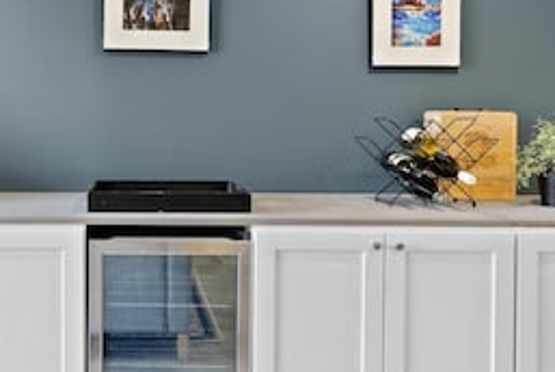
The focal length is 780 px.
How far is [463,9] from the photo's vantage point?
3.17 m

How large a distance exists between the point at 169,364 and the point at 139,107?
3.34 feet

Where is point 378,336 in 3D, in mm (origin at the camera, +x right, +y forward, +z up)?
(296, 2540, -454)

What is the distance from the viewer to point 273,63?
3051 millimetres

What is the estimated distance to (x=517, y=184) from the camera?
126 inches

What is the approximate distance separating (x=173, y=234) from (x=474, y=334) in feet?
3.18

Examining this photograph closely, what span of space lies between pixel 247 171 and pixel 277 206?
0.39m

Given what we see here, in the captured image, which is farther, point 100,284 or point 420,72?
point 420,72

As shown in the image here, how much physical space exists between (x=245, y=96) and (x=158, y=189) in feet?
1.69

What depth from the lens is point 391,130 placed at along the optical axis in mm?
3148

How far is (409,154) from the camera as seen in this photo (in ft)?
9.45

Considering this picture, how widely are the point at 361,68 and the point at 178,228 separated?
108 cm

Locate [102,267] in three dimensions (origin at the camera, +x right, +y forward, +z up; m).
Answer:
(-0.54, 2.37, -0.25)

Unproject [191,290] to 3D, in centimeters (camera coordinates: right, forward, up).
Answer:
(-27, 244, -32)

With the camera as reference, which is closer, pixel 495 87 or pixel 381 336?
pixel 381 336

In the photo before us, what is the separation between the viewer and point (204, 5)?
2956 mm

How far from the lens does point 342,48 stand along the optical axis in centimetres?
309

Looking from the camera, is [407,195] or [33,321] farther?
[407,195]

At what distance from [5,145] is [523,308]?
73.8 inches

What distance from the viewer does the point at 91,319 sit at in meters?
2.37

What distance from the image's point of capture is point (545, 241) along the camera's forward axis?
2613 millimetres
